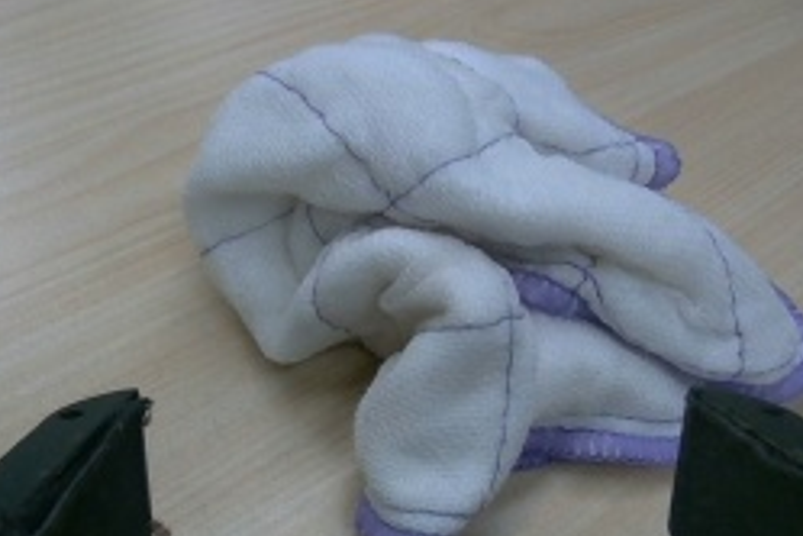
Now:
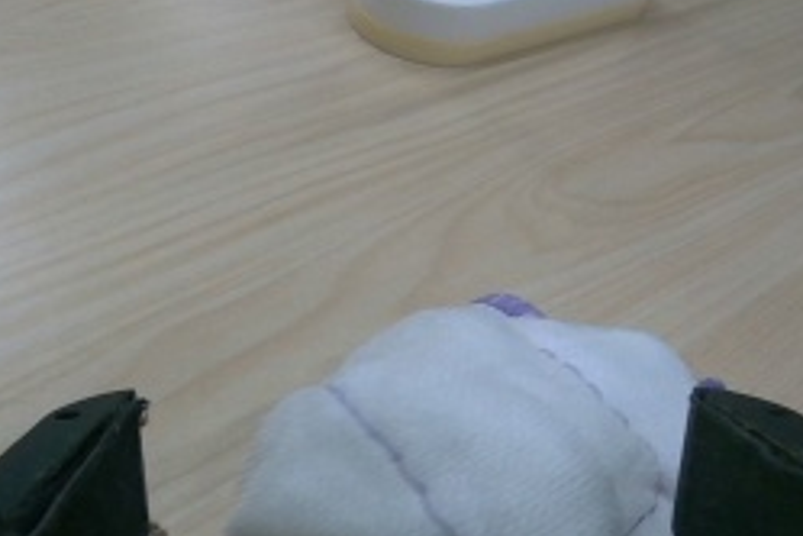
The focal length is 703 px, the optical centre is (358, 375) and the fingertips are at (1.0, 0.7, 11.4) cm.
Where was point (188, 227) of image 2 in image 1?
[165, 50]
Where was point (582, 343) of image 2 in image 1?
[474, 55]
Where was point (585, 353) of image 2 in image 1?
[474, 58]
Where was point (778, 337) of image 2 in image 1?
[689, 127]
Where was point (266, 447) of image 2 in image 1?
[210, 125]
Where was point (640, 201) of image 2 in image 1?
[571, 31]
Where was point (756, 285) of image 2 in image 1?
[674, 90]
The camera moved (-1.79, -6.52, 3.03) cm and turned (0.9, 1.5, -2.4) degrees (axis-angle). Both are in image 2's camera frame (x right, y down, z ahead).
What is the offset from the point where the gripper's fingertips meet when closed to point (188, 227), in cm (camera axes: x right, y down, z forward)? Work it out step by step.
Same point in image 1: (165, 50)
Lens distortion: small
Corrected for the turn = (165, 50) rotated by (-0.9, -1.5, 2.4) degrees = (160, 53)
Shift in y = 53 - 227 = -174 px
Pixels from centre = 53 - 375 = -322 px
Depth = (focal length · move down - pixels from centre · move ahead) / shift = (703 · (-6.52) - (-322) · 3.03) / (-174) = (-4583.56 - (-975.66)) / (-174) = -3607.9 / (-174) = 20.7 cm
Right of the camera = (x - centre x) · depth / focal length = (188 - 358) · 20.7 / 703 = -5.0 cm
Down from the camera = (y - centre y) · depth / focal length = (227 - 375) · 20.7 / 703 = -4.4 cm
From the fingertips = (right, down, depth) - fingertips = (-5.0, -4.4, 20.7) - (1.0, 0.7, 11.4) = (-6.0, -5.1, 9.3) cm
Would closing now pinch that exact spot? no
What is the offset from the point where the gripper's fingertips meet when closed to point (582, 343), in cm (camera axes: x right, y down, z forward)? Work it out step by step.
Same point in image 1: (474, 55)
Lens distortion: small
Corrected for the turn = (474, 55) rotated by (-0.9, -1.5, 2.4) degrees = (467, 74)
Shift in y = 74 - 343 = -269 px
Pixels from centre = 74 - 375 = -301 px
Depth = (focal length · move down - pixels from centre · move ahead) / shift = (703 · (-6.52) - (-301) · 3.03) / (-269) = (-4583.56 - (-912.03)) / (-269) = -3671.53 / (-269) = 13.6 cm
Right of the camera = (x - centre x) · depth / focal length = (582 - 358) · 13.6 / 703 = 4.3 cm
Down from the camera = (y - centre y) · depth / focal length = (343 - 375) · 13.6 / 703 = -0.6 cm
From the fingertips = (right, down, depth) - fingertips = (4.3, -0.6, 13.6) - (1.0, 0.7, 11.4) = (3.3, -1.3, 2.2) cm
Would closing now pinch that exact spot? no
